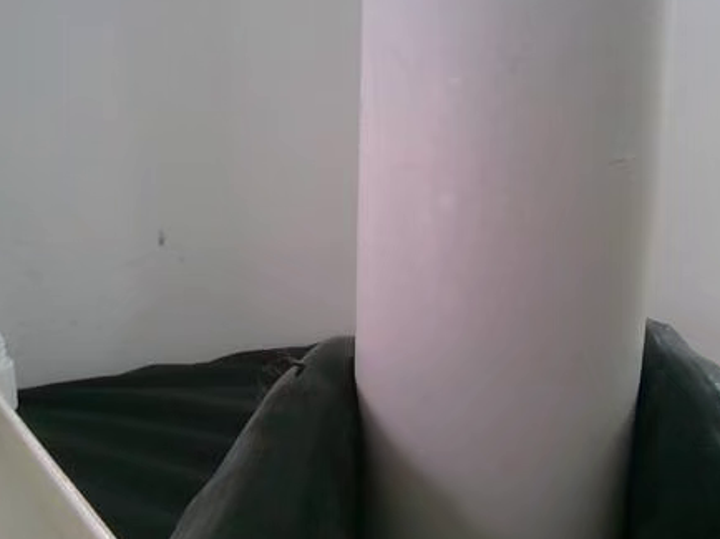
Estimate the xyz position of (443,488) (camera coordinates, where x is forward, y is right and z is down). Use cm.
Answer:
(6.9, 0.9, 2.3)

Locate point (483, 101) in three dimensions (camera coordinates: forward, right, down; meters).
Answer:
(0.064, 0.012, -0.016)

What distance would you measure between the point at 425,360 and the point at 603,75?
0.033 m

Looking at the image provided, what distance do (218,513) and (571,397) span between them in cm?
3.6

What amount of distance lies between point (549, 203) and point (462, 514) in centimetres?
3.3

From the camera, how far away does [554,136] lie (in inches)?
2.50

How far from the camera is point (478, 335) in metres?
0.066

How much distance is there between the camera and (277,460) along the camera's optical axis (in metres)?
0.064

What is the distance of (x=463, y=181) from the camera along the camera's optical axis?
0.215ft

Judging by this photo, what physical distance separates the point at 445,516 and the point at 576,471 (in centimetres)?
1.5

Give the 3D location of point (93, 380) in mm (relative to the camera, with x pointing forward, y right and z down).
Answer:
(544, -208, 88)

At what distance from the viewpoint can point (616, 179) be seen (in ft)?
0.213

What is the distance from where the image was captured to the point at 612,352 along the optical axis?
0.222ft

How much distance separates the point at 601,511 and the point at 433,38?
52 mm

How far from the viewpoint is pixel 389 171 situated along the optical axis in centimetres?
7.1

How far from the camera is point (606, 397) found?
6.8 centimetres

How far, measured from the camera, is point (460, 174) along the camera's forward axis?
6.6 centimetres
